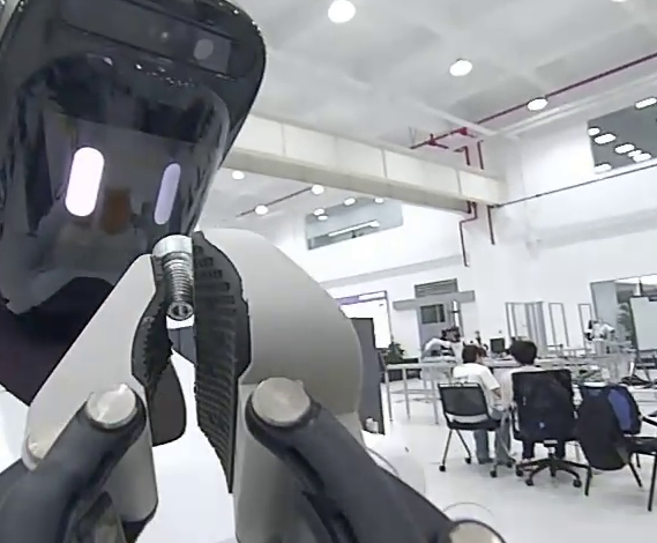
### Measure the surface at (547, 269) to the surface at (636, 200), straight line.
The distance is about 1.27 meters.

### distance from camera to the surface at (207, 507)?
Its depth is about 0.27 meters.

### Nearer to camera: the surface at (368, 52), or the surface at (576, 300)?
The surface at (368, 52) is nearer the lens.

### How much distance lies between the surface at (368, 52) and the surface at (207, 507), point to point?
About 6.04 meters.

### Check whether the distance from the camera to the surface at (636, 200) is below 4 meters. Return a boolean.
False

